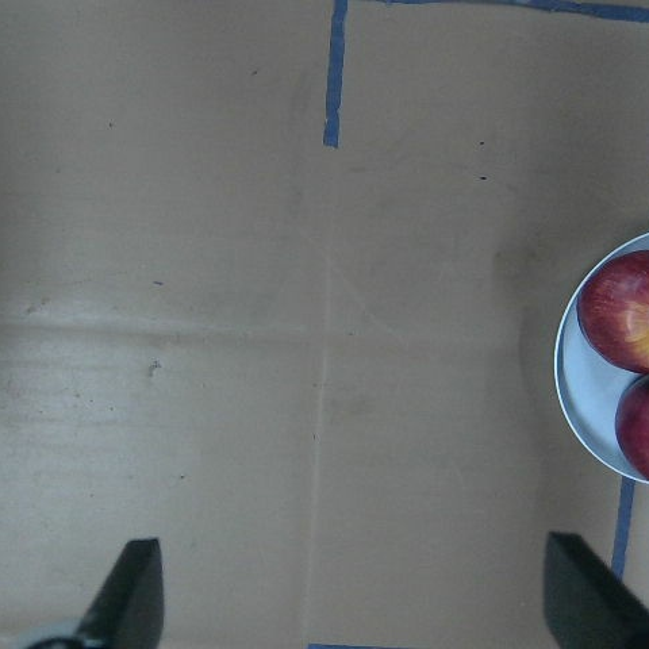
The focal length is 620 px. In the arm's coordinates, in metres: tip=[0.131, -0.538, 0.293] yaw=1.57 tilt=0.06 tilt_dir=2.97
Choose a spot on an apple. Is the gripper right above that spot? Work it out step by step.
Apple: at (646, 307)
Going straight down, the gripper lands at: (317, 389)
Gap right in the image ≈ 0.201 m
Gap up in the image ≈ 0.057 m
Image right, in the arm's axes = (cos(yaw), sin(yaw)) = (cos(1.57), sin(1.57)) = (0.001, 1.000)
Image up, in the arm's axes = (-sin(yaw), cos(yaw)) = (-1.000, 0.001)
Move = gap right × image right + gap up × image up = 0.201 × (0.001, 1.000) + 0.057 × (-1.000, 0.001) = (-0.057, 0.201) m
Target = tip + move = (0.131, -0.538) + (-0.057, 0.201) = (0.074, -0.337) m
Distance to move = √((-0.057)² + 0.201²) = 0.209 m
Lined up (within 0.02 m)? 0.209 ≥ 0.02, so no
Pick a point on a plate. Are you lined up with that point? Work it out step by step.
Plate: at (590, 384)
Going straight down, the gripper lands at: (317, 389)
Gap right in the image ≈ 0.198 m
Gap up in the image ≈ 0.001 m
Image right, in the arm's axes = (cos(yaw), sin(yaw)) = (cos(1.57), sin(1.57)) = (0.001, 1.000)
Image up, in the arm's axes = (-sin(yaw), cos(yaw)) = (-1.000, 0.001)
Move = gap right × image right + gap up × image up = 0.198 × (0.001, 1.000) + 0.001 × (-1.000, 0.001) = (-0.001, 0.198) m
Target = tip + move = (0.131, -0.538) + (-0.001, 0.198) = (0.130, -0.340) m
Distance to move = √((-0.001)² + 0.198²) = 0.198 m
Lined up (within 0.02 m)? 0.198 ≥ 0.02, so no
